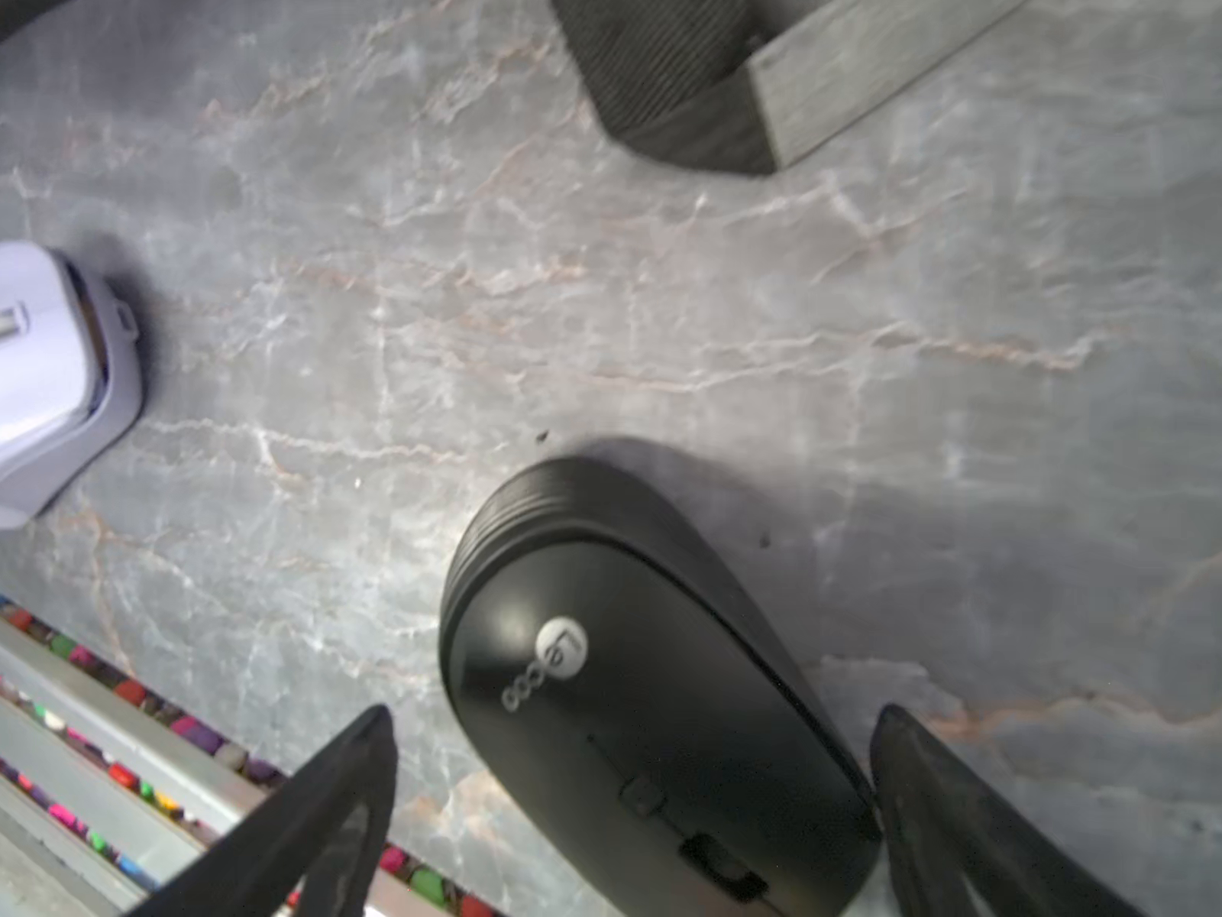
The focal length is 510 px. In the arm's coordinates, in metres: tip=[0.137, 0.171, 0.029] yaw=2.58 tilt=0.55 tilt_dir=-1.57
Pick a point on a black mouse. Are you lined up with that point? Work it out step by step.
Black mouse: pixel (642, 717)
Spot straight below the gripper: (626, 745)
Gap right in the picture ≈ 0.004 m
Gap up in the picture ≈ 0.008 m
Picture right, in the arm's axes = (cos(yaw), sin(yaw)) = (cos(2.58), sin(2.58)) = (-0.846, 0.533)
Picture up, in the arm's axes = (-sin(yaw), cos(yaw)) = (-0.533, -0.846)
Move = gap right × picture right + gap up × picture up = 0.004 × (-0.846, 0.533) + 0.008 × (-0.533, -0.846) = (-0.008, -0.005) m
Goal = tip + move = (0.137, 0.171) + (-0.008, -0.005) = (0.129, 0.166) m
Length of the move = √((-0.008)² + (-0.005)²) = 0.009 m
Lined up (within 0.02 m)? 0.009 < 0.02, so yes
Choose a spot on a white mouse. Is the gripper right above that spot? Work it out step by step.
White mouse: pixel (16, 371)
Spot straight below the gripper: (626, 745)
Gap right in the picture ≈ -0.179 m
Gap up in the picture ≈ 0.070 m
Picture right, in the arm's axes = (cos(yaw), sin(yaw)) = (cos(2.58), sin(2.58)) = (-0.846, 0.533)
Picture up, in the arm's axes = (-sin(yaw), cos(yaw)) = (-0.533, -0.846)
Move = gap right × picture right + gap up × picture up = -0.179 × (-0.846, 0.533) + 0.070 × (-0.533, -0.846) = (0.114, -0.155) m
Goal = tip + move = (0.137, 0.171) + (0.114, -0.155) = (0.251, 0.016) m
Length of the move = √(0.114² + (-0.155)²) = 0.192 m
Lined up (within 0.02 m)? 0.192 ≥ 0.02, so no
